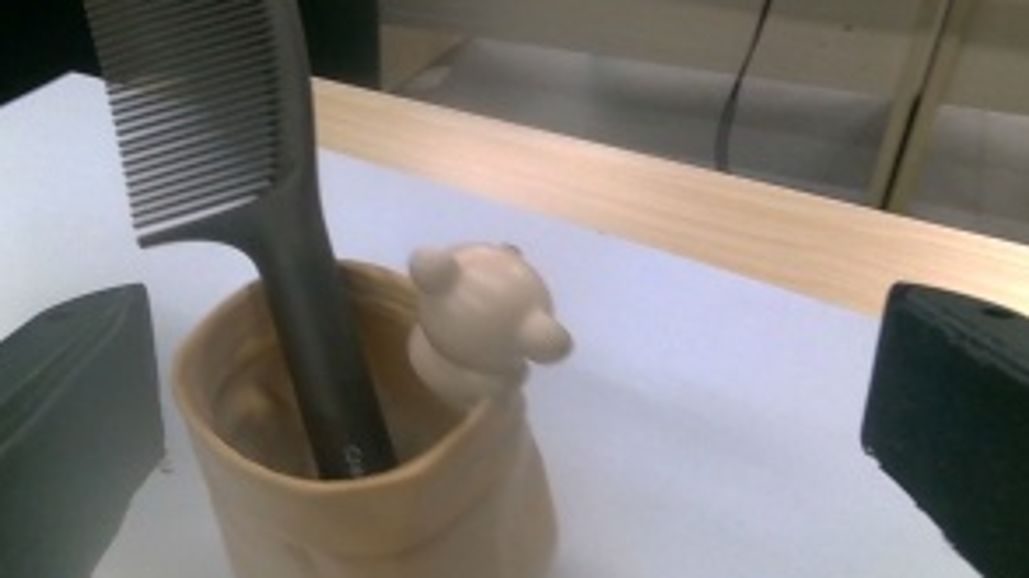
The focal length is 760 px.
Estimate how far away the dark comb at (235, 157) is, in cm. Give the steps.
Real span ≈ 4.7 cm
Edges: (127, 187), (313, 137)
Span in pixels = √((313 − 127)² + (187 − 137)²) = 193 px
Depth = focal length × real span / span in pixels = 760 × 4.7 / 193 = 18.5 cm
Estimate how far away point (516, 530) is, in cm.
17.1
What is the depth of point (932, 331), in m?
0.08
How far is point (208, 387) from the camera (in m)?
0.18
